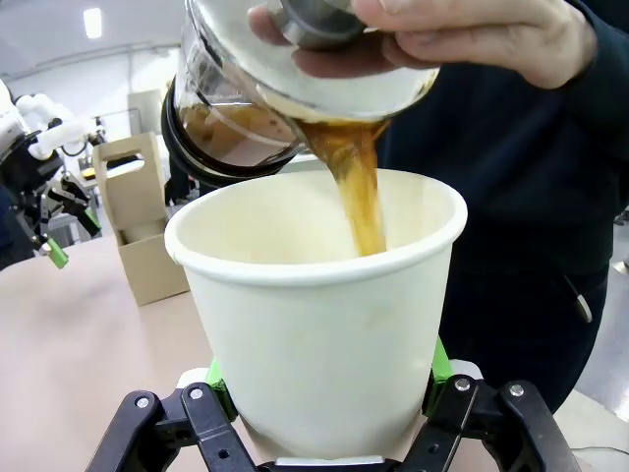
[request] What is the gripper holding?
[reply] The gripper is holding a white paper cup.
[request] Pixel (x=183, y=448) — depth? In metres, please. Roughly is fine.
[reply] 0.24 meters
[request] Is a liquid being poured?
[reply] Yes, a brown liquid is being poured.
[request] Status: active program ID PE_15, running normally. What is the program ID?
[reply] The program ID is PE_15.
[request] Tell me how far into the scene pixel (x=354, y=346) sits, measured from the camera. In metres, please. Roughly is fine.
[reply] 0.07 meters
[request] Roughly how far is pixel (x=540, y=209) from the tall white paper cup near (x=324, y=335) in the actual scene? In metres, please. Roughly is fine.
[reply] 0.25 meters
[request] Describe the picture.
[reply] A person in dark clothing pours brown liquid from a clear glass vessel into a white cup held by a gripper, with a cardboard carrier and a robot arm in the background.
